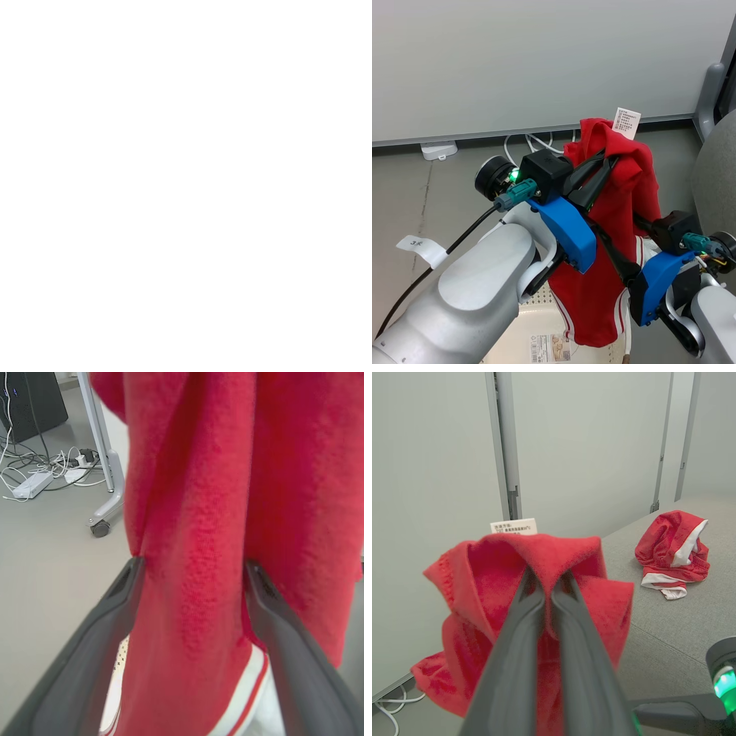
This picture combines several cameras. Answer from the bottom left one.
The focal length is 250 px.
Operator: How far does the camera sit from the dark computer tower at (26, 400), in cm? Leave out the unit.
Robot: 156.9
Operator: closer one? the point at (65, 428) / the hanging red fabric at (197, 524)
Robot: hanging red fabric at (197, 524)
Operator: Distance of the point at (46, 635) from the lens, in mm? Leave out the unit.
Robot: 624
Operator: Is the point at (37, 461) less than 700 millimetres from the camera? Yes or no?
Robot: no
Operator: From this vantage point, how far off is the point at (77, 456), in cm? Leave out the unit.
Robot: 131.6
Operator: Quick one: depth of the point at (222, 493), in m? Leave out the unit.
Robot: 0.084
